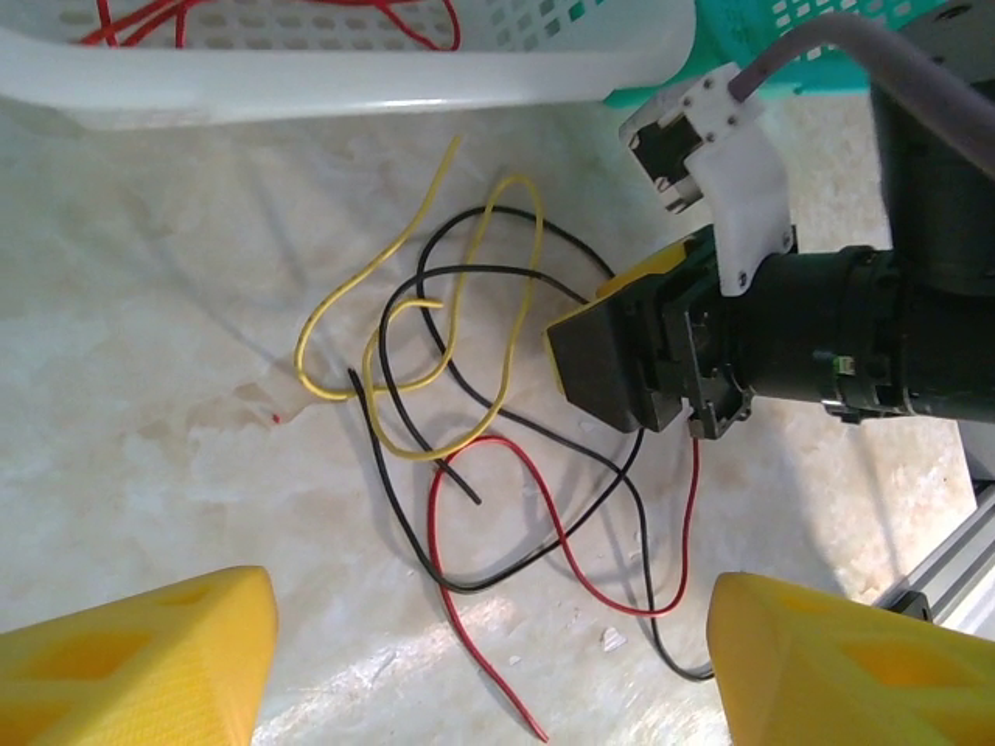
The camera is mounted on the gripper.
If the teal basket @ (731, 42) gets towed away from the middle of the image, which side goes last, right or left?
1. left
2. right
1. left
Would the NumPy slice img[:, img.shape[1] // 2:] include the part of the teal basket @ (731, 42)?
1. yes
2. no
1. yes
